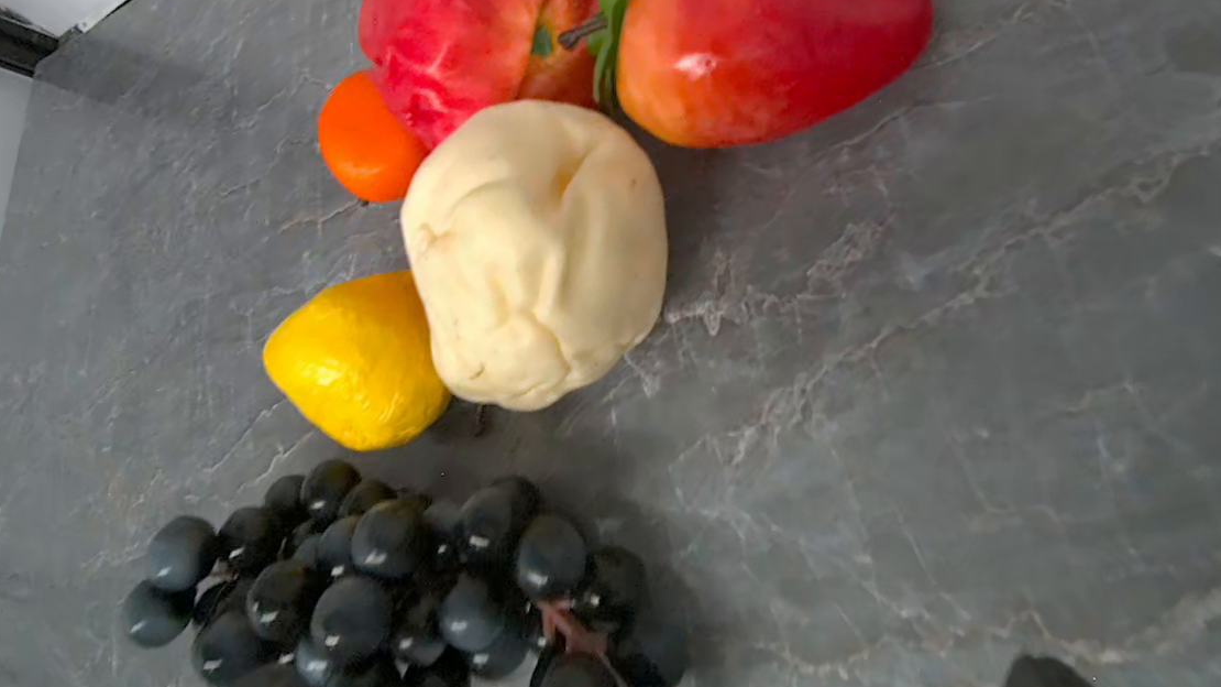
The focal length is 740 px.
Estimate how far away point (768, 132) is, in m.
0.179
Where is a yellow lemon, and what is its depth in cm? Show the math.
Pixel: (344, 356)
Edge pixels: (329, 289), (377, 449)
Size in pixels = sqrt((377 - 329)^2 + (449 - 289)^2) = 167 px
Real size ≈ 4.7 cm
Depth = focal length * real size / size in pixels = 740 * 4.7 / 167 = 20.8 cm
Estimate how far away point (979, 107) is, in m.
0.172
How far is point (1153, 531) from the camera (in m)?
0.140
